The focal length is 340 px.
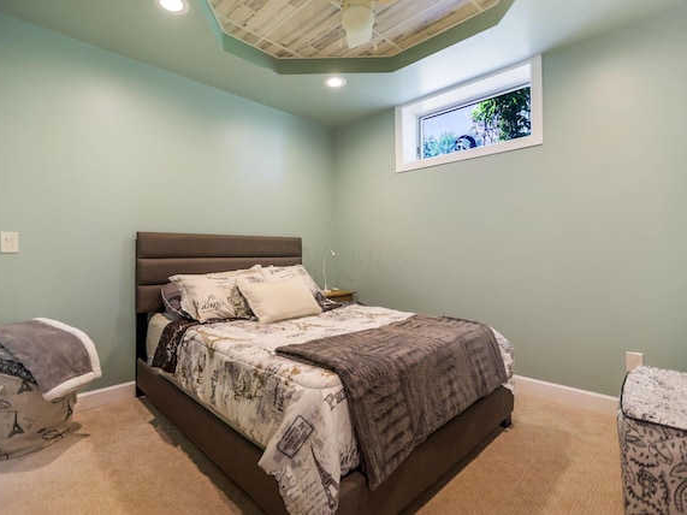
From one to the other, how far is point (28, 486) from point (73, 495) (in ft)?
0.86

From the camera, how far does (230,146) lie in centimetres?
318

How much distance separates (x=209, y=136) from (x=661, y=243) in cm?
345

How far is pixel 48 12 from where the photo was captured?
2.06m

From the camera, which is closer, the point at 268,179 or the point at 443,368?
the point at 443,368

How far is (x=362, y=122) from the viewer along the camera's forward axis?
3862 millimetres

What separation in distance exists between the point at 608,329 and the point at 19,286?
3.92m

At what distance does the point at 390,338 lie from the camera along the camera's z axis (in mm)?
1775

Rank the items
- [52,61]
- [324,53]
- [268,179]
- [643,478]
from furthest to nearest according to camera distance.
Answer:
[268,179] > [324,53] > [52,61] > [643,478]

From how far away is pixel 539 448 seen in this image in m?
1.97

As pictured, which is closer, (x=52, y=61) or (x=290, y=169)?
(x=52, y=61)

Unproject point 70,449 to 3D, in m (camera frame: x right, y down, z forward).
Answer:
(-1.54, 1.08, 1.87)

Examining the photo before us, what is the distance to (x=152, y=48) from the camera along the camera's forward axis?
8.04ft

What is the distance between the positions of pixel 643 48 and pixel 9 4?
396 cm

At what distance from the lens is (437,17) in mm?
2407

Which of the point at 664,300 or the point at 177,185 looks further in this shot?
the point at 177,185

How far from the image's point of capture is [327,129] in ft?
13.6

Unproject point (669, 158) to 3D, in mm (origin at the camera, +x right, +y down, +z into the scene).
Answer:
(2032, -621, 2223)

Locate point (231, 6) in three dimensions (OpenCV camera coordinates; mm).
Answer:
(-744, -1660, 2240)

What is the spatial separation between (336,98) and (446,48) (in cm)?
113

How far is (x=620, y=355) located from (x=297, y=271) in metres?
2.42

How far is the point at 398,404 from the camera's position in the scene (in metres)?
1.38

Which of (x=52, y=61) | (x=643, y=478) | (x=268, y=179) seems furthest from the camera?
(x=268, y=179)
